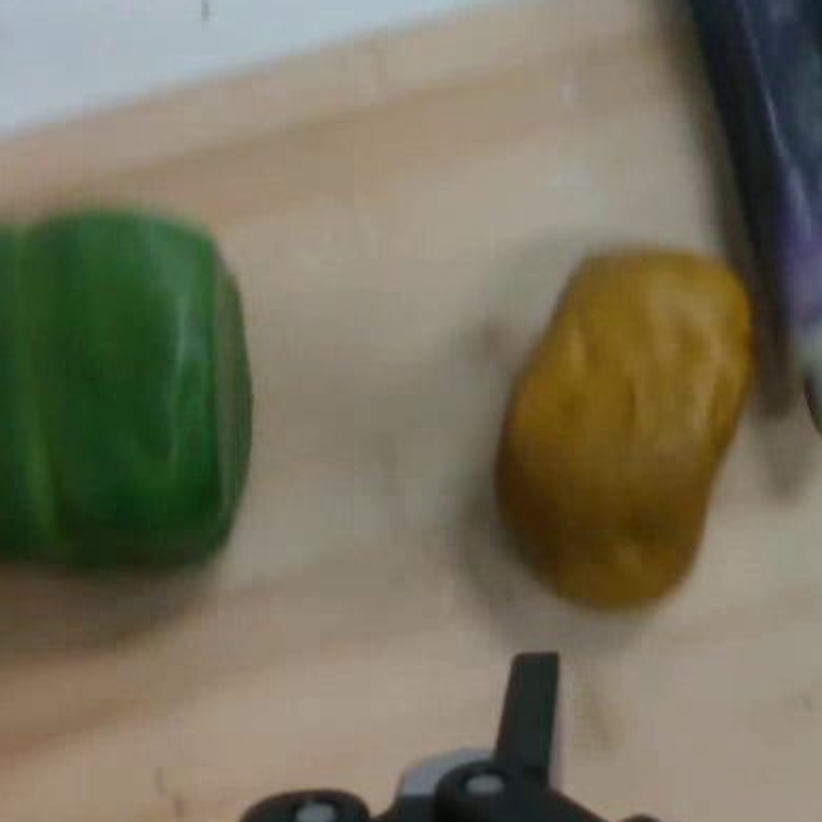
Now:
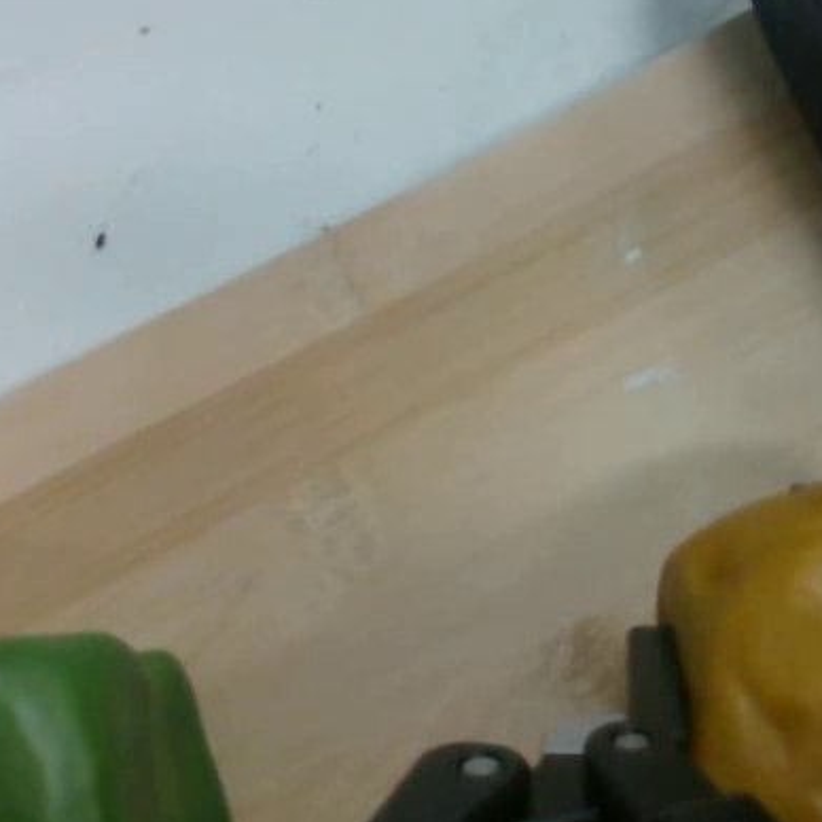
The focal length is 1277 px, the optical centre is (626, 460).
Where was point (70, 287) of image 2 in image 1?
[186, 37]
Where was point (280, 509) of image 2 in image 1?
[309, 210]
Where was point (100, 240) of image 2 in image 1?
[205, 11]
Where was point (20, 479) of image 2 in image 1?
[139, 154]
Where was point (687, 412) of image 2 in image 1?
[584, 204]
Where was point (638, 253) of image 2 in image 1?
[573, 95]
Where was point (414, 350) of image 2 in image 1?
[414, 127]
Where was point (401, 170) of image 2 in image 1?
[425, 7]
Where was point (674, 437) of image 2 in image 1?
[573, 218]
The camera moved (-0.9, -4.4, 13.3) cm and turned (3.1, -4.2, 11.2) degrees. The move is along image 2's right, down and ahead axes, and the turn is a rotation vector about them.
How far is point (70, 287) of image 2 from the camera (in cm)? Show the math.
Match in image 1: (186, 37)
Lens distortion: small
With the camera's turn undone = (186, 37) rotated by (-3.1, 4.2, -11.2) degrees = (230, 201)
Disparity in x = 230 - 70 = 160 px
Pixels from centre = 230 - 626 = -396 px
Depth = (focal length * move right - pixels from centre * move ahead) / disparity = (1277 * (-0.9) - (-396) * 13.3) / 160 = (-1149.3 - (-5266.8)) / 160 = 4117.5 / 160 = 25.7 cm
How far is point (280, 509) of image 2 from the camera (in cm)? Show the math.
Match in image 1: (309, 210)
Lens distortion: small
With the camera's turn undone = (309, 210) rotated by (-3.1, 4.2, -11.2) degrees = (374, 340)
Disparity in y = 340 - 509 = -169 px
Pixels from centre = 340 - 460 = -120 px
Depth = (focal length * move down - pixels from centre * move ahead) / disparity = (1277 * (-4.4) - (-120) * 13.3) / (-169) = (-5618.8 - (-1596)) / (-169) = -4022.8 / (-169) = 23.8 cm
